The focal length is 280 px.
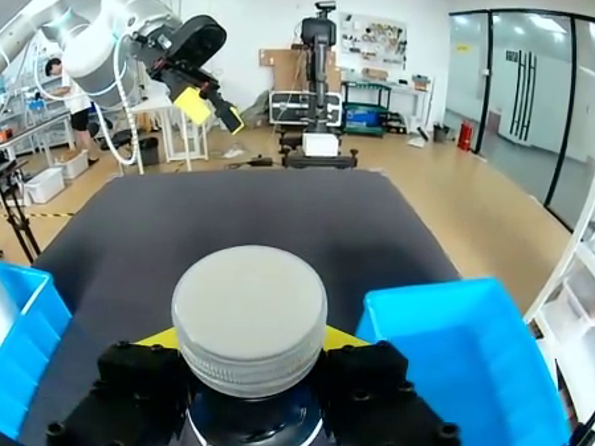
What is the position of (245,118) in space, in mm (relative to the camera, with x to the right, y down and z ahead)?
(-731, -1538, 3862)

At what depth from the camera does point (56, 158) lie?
7.893ft

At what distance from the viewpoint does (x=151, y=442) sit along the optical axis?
0.048 metres

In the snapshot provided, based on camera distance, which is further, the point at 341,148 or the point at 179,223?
the point at 341,148

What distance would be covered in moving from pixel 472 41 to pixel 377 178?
460.8 centimetres

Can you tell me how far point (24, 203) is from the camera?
1.813 meters

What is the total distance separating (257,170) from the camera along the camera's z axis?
2.064ft

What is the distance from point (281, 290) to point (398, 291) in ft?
0.646

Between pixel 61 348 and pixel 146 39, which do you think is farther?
pixel 146 39

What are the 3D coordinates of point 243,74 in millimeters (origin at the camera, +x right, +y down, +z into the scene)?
(-757, -2216, 3704)

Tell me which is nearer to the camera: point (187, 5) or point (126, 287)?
point (126, 287)

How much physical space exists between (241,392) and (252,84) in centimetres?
434.8

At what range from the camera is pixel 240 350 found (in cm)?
6.2

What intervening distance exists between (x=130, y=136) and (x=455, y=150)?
13.677 ft

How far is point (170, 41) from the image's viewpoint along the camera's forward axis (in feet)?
0.948

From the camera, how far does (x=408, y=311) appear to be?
0.252 meters

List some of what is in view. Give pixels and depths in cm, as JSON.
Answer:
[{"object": "cap", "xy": [251, 318], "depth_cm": 6.8}]

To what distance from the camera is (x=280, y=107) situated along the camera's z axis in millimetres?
3456
